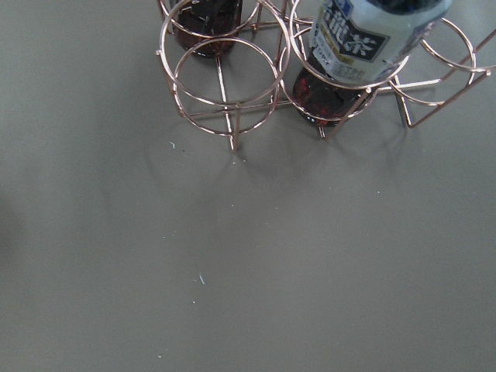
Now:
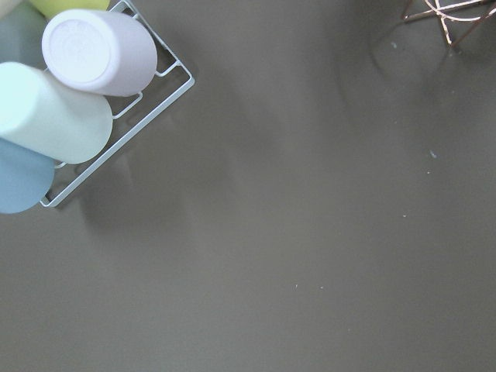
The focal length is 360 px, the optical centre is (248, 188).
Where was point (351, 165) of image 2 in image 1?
[105, 287]
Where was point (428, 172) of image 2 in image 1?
[196, 300]
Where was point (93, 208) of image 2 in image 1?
out of view
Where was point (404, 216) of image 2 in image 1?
[161, 356]
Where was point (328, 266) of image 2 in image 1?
out of view
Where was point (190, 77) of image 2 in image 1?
out of view
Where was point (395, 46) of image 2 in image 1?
[174, 146]
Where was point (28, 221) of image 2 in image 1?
out of view
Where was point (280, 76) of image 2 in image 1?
[35, 169]
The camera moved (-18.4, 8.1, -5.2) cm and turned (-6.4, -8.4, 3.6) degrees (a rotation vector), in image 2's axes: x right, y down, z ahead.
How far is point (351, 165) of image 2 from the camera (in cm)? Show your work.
In image 1: (105, 287)
Lens distortion: small
Without the rotation = (105, 287) rotated by (6.4, 8.4, -3.6) degrees = (171, 248)
Shift in x = 171 - 351 = -180 px
Pixels from centre = 171 - 248 = -77 px
Depth = (focal length * move right - pixels from centre * move ahead) / shift = (360 * (-18.4) - (-77) * (-5.2)) / (-180) = (-6624 - 400.4) / (-180) = -7024.4 / (-180) = 39.0 cm
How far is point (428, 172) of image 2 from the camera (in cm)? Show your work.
In image 1: (196, 300)
Lens distortion: small
Without the rotation = (196, 300) rotated by (6.4, 8.4, -3.6) degrees = (255, 258)
Shift in x = 255 - 428 = -173 px
Pixels from centre = 255 - 248 = 7 px
Depth = (focal length * move right - pixels from centre * move ahead) / shift = (360 * (-18.4) - 7 * (-5.2)) / (-173) = (-6624 - (-36.4)) / (-173) = -6587.6 / (-173) = 38.1 cm
